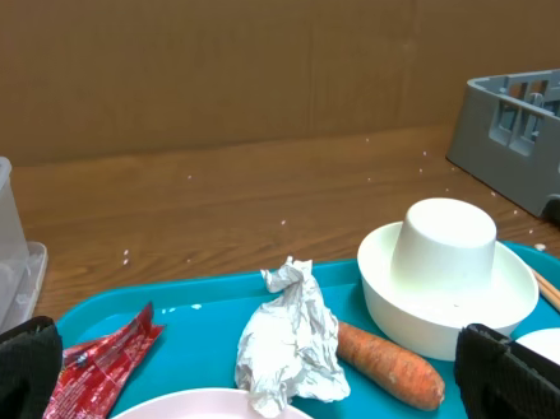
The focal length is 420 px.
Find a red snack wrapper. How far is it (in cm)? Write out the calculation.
Position in the image: (101, 362)
Edges: (73, 346), (125, 380)
Size in the image = √((125 − 73)² + (380 − 346)²) = 62 px
True size ≈ 4.1 cm
Depth = focal length × true size ÷ size in the image = 420 × 4.1 ÷ 62 = 27.8 cm
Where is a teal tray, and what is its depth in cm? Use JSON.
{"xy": [189, 362], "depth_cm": 28.8}
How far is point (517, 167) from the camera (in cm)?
44.8
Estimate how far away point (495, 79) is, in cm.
52.1
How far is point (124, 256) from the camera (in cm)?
39.9
